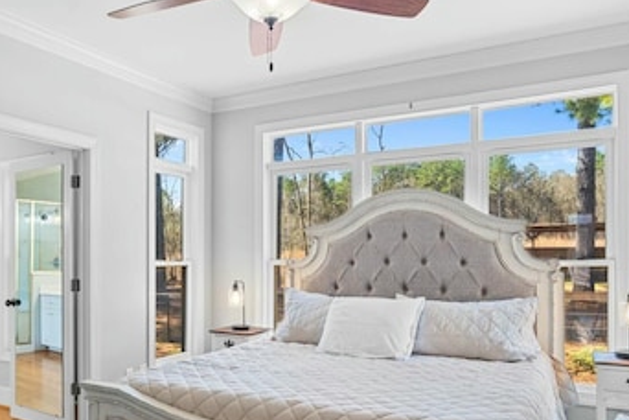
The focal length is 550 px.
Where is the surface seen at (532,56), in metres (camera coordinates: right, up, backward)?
(1.46, 1.02, -4.01)

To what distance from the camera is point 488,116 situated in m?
4.24

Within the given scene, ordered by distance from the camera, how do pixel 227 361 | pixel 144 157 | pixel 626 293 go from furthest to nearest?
pixel 144 157 → pixel 626 293 → pixel 227 361

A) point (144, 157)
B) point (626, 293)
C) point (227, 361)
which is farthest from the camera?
point (144, 157)

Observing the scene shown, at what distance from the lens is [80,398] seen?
3826 mm

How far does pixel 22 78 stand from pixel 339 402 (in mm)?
2819

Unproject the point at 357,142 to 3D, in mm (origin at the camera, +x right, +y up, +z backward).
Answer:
(334, 528, -4633)

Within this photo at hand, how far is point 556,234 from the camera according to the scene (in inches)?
155

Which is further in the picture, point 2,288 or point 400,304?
point 2,288

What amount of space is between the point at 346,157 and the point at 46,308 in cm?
299

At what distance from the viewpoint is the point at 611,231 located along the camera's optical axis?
376 cm

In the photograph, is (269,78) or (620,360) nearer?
(620,360)

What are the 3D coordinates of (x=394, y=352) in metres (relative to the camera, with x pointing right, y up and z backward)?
(0.46, -0.84, -3.22)

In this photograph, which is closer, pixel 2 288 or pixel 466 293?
pixel 466 293

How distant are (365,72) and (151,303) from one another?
251 centimetres

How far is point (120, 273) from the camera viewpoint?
4120 mm

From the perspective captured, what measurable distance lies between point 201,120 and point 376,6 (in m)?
2.82

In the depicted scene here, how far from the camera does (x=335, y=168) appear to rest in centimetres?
474

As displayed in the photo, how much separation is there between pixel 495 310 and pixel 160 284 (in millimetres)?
2694

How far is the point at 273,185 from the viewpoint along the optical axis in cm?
499

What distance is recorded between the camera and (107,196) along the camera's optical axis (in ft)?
13.3

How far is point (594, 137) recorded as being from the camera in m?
3.86

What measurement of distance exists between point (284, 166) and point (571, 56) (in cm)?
229
